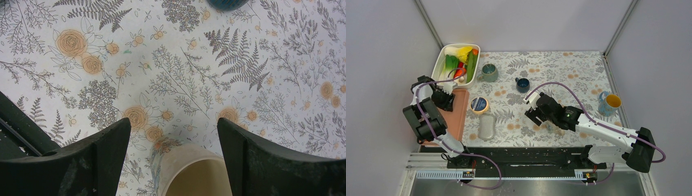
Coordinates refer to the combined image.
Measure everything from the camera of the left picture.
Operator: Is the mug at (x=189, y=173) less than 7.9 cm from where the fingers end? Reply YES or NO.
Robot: NO
